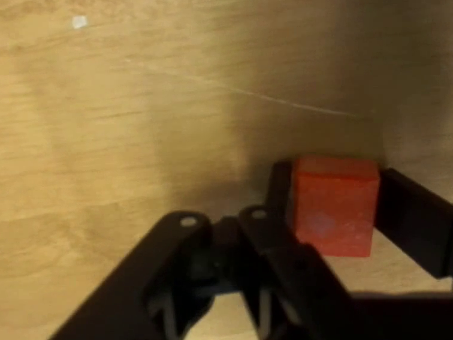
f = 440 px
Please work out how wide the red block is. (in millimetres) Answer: 27
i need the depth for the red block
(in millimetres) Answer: 145
